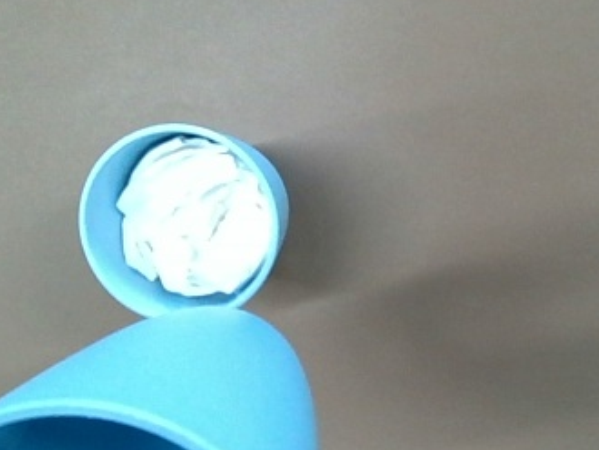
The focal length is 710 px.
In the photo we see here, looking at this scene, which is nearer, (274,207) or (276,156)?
(274,207)

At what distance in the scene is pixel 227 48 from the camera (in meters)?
0.37

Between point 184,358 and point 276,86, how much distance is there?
0.787 ft

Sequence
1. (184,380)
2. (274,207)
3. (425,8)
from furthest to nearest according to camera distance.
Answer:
1. (425,8)
2. (274,207)
3. (184,380)

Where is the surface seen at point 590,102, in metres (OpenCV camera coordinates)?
(0.150, -0.063, 0.353)

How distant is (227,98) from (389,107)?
0.08 m

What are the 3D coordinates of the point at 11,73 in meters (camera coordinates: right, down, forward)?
(-0.151, -0.080, 0.386)

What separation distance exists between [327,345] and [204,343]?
223 mm

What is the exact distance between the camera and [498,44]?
0.35m

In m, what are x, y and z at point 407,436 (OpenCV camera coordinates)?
(0.061, 0.119, 0.387)

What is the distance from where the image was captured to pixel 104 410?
119 millimetres

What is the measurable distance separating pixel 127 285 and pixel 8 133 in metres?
0.14

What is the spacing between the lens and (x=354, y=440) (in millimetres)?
390

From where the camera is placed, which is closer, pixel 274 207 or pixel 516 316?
pixel 274 207

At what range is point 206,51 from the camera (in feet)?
1.22

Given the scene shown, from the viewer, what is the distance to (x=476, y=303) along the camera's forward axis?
14.68 inches

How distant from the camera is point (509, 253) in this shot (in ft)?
1.21

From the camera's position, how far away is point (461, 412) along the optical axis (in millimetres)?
381

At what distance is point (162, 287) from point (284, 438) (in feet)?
0.57

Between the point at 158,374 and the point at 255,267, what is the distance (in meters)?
0.16

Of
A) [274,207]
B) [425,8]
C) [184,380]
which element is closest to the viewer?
[184,380]

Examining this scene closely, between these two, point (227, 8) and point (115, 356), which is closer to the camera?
point (115, 356)

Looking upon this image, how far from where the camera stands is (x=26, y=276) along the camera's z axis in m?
0.40
